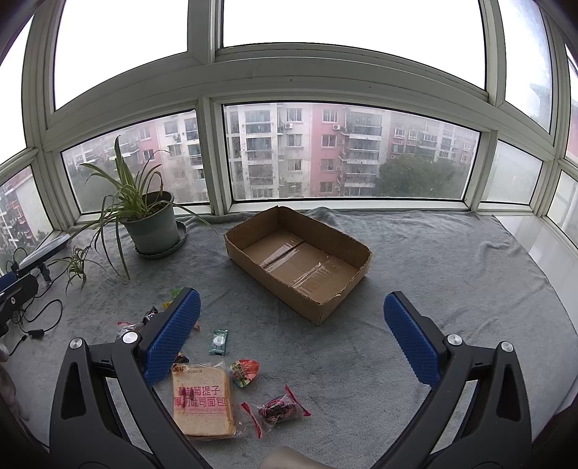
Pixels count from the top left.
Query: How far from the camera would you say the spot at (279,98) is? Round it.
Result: 0.47 m
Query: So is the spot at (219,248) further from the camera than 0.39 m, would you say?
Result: yes
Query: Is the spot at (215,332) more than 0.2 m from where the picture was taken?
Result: yes
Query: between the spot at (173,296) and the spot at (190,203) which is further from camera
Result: the spot at (190,203)
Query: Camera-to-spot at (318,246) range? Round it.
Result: 0.50 m
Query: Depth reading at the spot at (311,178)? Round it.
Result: 0.62 m
